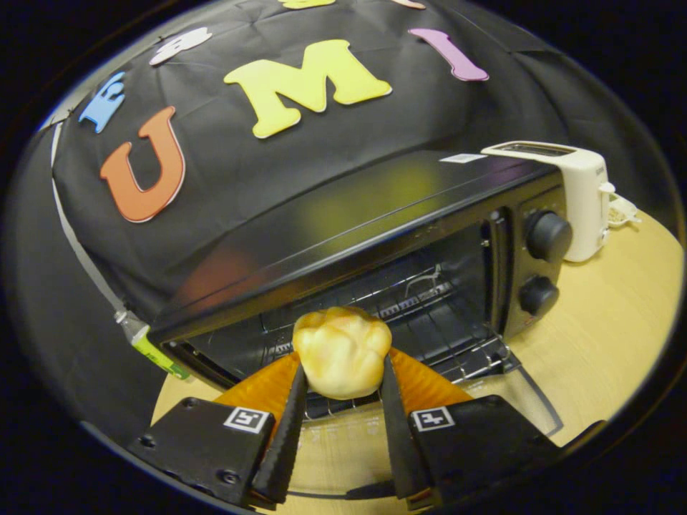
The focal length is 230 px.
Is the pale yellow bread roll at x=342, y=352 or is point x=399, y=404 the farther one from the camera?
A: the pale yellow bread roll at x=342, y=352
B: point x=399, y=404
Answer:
A
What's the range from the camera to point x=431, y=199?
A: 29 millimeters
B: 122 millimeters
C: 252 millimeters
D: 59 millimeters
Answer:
B
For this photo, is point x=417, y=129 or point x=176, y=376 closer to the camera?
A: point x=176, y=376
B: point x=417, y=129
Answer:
A
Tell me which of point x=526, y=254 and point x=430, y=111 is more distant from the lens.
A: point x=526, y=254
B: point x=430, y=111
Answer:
B
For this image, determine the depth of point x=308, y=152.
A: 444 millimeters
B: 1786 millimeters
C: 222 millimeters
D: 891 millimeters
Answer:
A
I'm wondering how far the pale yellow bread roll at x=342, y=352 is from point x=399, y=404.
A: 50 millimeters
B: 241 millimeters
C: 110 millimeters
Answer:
A
